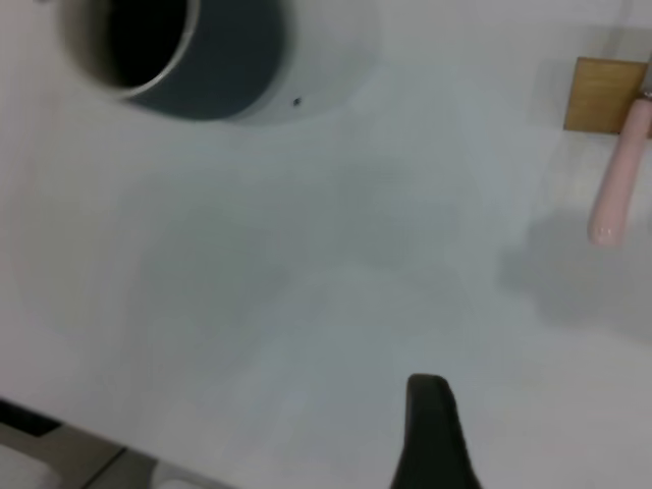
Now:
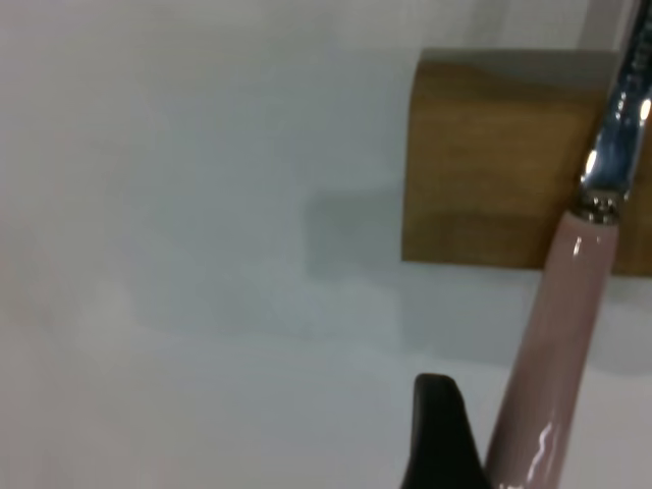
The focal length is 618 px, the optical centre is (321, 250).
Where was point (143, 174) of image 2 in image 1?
[417, 118]
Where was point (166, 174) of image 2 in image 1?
[428, 119]
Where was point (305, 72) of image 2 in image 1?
[508, 75]
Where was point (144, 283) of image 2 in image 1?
[398, 177]
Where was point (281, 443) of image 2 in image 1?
[448, 286]
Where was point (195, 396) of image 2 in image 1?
[405, 250]
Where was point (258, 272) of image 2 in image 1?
[461, 174]
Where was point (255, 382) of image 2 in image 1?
[442, 242]
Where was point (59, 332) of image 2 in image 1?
[343, 203]
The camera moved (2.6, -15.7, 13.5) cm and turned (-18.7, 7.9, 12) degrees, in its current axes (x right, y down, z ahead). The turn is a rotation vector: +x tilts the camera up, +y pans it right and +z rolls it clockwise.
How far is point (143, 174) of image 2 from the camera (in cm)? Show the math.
Same point in image 1: (417, 118)
Lens distortion: small
Without the rotation = (417, 118) rotated by (18.7, -7.9, -12) degrees = (282, -125)
Shift in y = -125 - 174 = -299 px
Pixels from centre = -125 - 250 = -375 px
Depth = (focal length * move down - pixels from centre * move ahead) / shift = (618 * (-15.7) - (-375) * 13.5) / (-299) = (-9702.6 - (-5062.5)) / (-299) = -4640.1 / (-299) = 15.5 cm
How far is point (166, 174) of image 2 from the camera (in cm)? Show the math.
Same point in image 1: (428, 119)
Lens distortion: small
Without the rotation = (428, 119) rotated by (18.7, -7.9, -12) degrees = (294, -126)
Shift in y = -126 - 174 = -300 px
Pixels from centre = -126 - 250 = -376 px
Depth = (focal length * move down - pixels from centre * move ahead) / shift = (618 * (-15.7) - (-376) * 13.5) / (-300) = (-9702.6 - (-5076)) / (-300) = -4626.6 / (-300) = 15.4 cm
